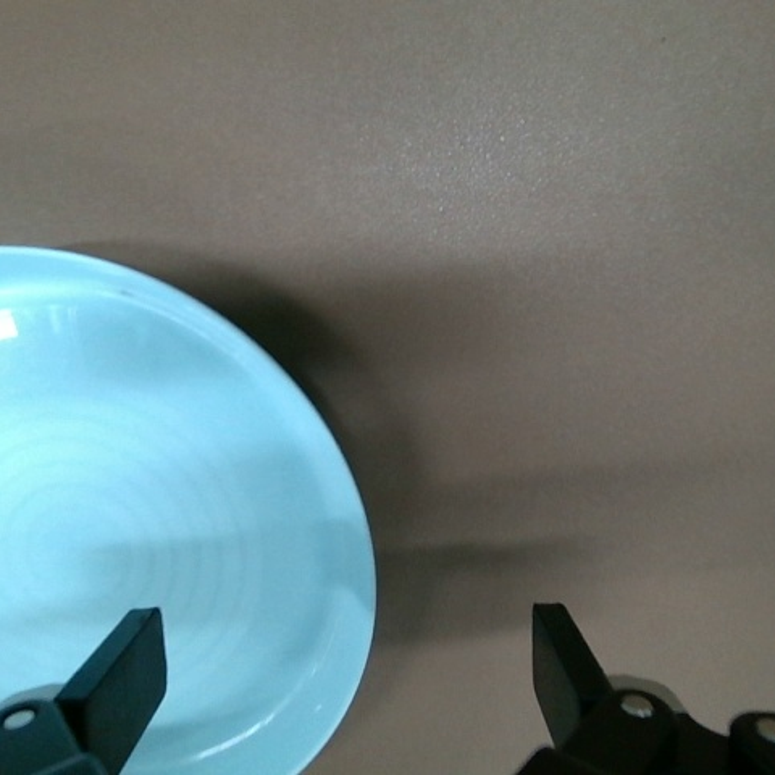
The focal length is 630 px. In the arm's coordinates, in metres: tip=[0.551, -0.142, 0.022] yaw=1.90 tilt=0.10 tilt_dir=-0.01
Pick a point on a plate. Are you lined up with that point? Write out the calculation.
Plate: pixel (89, 451)
Going straight down, the gripper lands at: (354, 578)
Offset right in the image ≈ -0.078 m
Offset up in the image ≈ 0.037 m
Image right, in the arm's axes = (cos(yaw), sin(yaw)) = (cos(1.90), sin(1.90)) = (-0.323, 0.946)
Image up, in the arm's axes = (-sin(yaw), cos(yaw)) = (-0.946, -0.323)
Move = offset right × image right + offset up × image up = -0.078 × (-0.323, 0.946) + 0.037 × (-0.946, -0.323) = (-0.010, -0.086) m
New position = tip + move = (0.551, -0.142) + (-0.010, -0.086) = (0.541, -0.228) m
Distance to move = √((-0.010)² + (-0.086)²) = 0.087 m
Lined up (within 0.02 m)? 0.087 ≥ 0.02, so no
